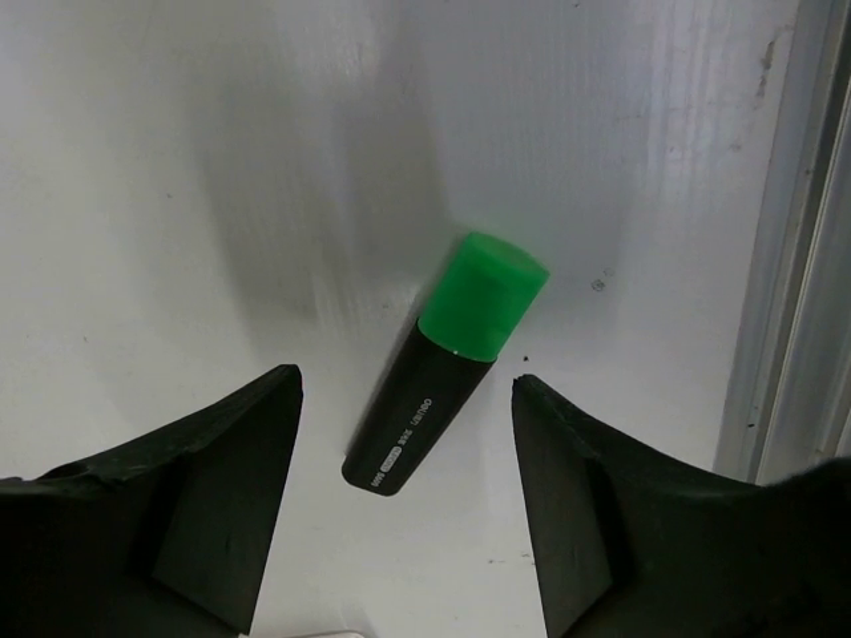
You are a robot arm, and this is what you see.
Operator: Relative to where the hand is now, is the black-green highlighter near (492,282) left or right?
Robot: Right.
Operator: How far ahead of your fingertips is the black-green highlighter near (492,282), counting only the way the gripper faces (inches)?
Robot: 0.7 in.
